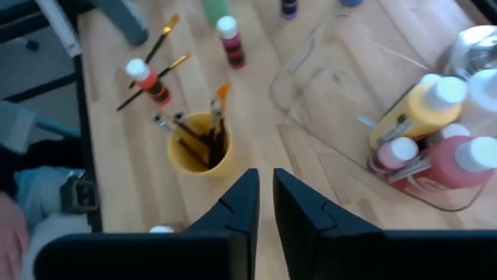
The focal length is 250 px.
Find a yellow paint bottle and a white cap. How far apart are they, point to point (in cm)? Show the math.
Yellow paint bottle: at (427, 110), depth ≈ 25.3 cm
White cap: at (477, 152), depth ≈ 21.4 cm
Offset across the image ≈ 4.3 cm
Depth offset = 25.3 - 21.4 = 3.9 cm
Distance = sqrt(offset across the image^2 + depth offset^2) = sqrt(4.3^2 + 3.9^2) = 5.8 cm
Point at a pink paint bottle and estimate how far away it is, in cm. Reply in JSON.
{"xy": [227, 22], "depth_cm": 37.5}
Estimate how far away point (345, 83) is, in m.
0.427
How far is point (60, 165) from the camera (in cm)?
71.2
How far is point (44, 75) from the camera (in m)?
1.516
